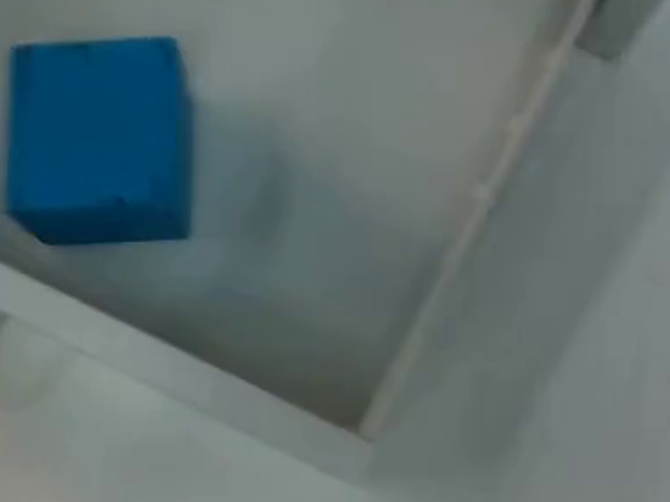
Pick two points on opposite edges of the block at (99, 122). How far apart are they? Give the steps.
Real size ≈ 6.8 cm
Edges: (99, 41), (99, 243)
Size in the image = 243 - 41 = 202 px
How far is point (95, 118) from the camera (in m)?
0.319
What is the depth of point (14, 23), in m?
0.398
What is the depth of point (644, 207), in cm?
37.1
